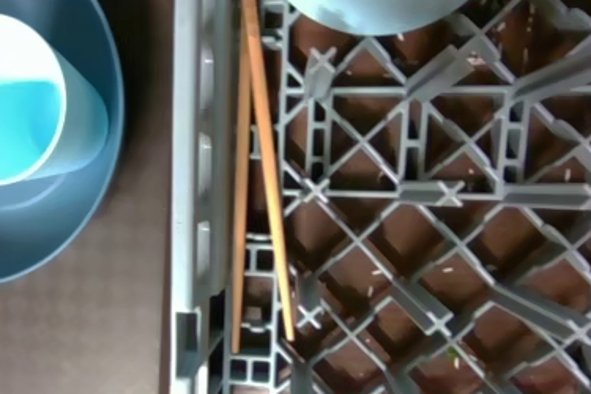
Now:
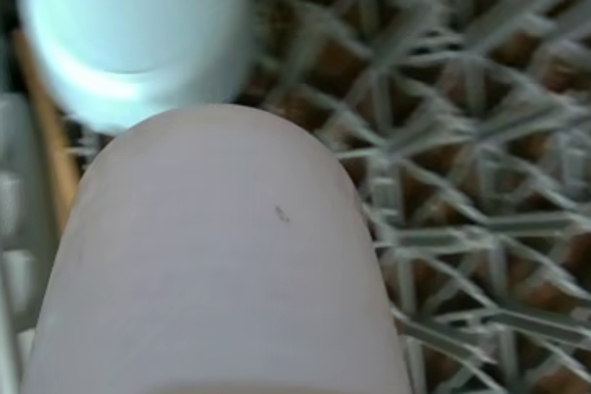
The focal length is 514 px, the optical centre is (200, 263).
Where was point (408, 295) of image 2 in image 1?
out of view
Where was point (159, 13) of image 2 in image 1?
out of view
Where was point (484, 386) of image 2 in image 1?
out of view
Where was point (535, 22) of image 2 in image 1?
out of view
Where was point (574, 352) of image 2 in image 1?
out of view
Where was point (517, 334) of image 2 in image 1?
out of view
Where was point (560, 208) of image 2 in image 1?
out of view
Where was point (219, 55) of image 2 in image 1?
out of view
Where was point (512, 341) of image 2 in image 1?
out of view
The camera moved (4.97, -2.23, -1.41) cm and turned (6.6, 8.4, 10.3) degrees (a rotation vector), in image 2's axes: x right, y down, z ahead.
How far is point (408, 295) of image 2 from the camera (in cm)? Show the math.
Same point in image 1: out of view, so can't triangulate
Estimated depth ≈ 30.4 cm
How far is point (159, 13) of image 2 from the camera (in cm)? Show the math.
Same point in image 1: out of view, so can't triangulate
Estimated depth ≈ 22.3 cm
